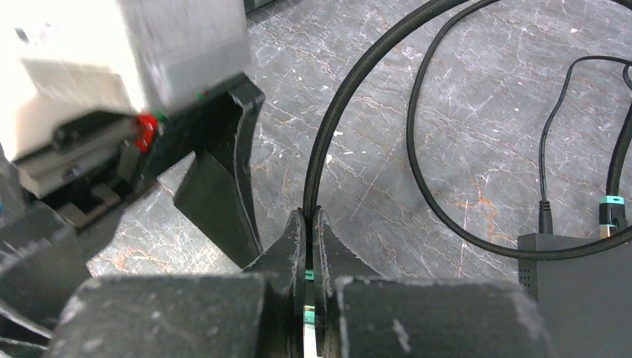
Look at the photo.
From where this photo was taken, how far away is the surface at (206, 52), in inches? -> ~3 inches
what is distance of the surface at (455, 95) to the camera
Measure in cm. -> ~28 centimeters
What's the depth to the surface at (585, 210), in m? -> ~0.24 meters
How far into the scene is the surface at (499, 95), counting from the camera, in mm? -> ~278 millimeters
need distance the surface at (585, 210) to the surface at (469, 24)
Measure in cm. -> ~19 centimeters
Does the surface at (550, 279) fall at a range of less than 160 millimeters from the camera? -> no
